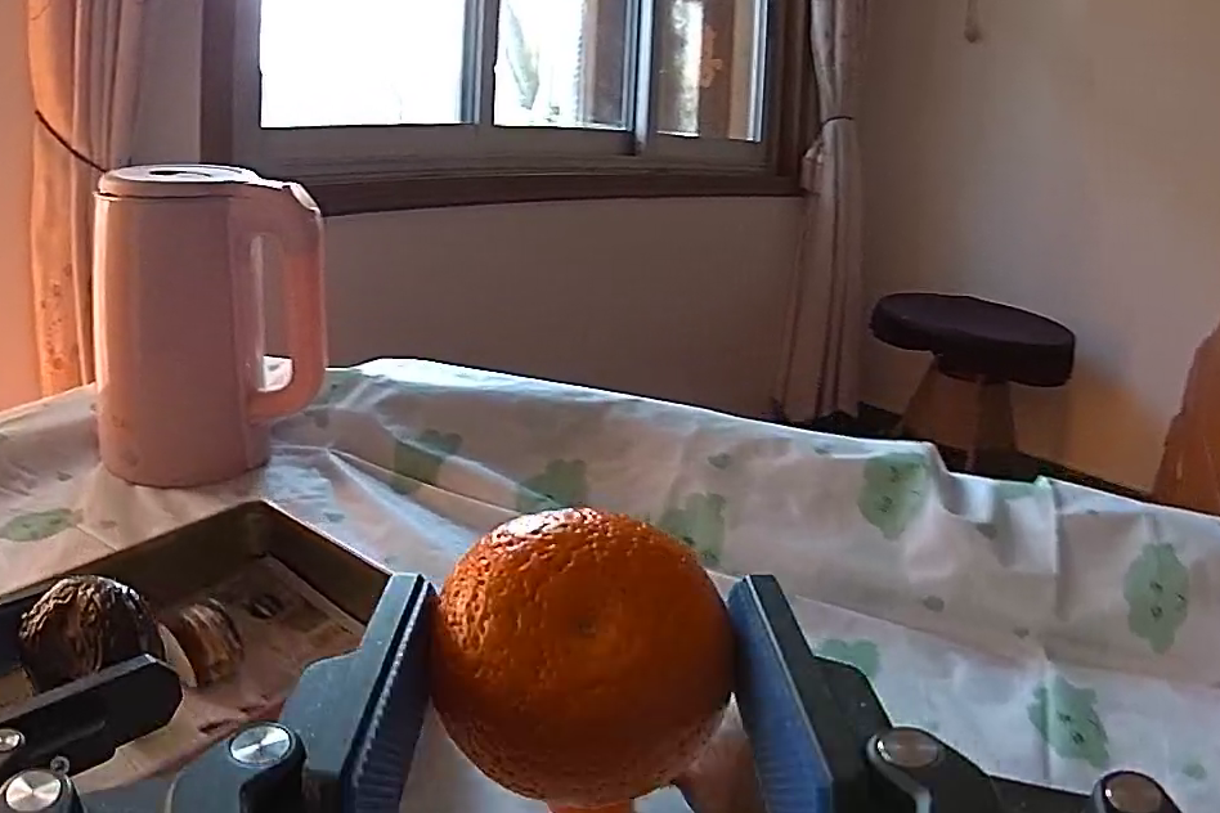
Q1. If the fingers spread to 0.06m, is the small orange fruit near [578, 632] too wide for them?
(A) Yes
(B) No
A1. (B) No

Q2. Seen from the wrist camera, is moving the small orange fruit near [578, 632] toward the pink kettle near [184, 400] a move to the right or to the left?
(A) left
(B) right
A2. (A) left

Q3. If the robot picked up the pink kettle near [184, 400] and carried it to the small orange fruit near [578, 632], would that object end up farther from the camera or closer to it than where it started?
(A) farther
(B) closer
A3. (B) closer

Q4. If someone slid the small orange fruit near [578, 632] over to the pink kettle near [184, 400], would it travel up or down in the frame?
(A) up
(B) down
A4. (A) up

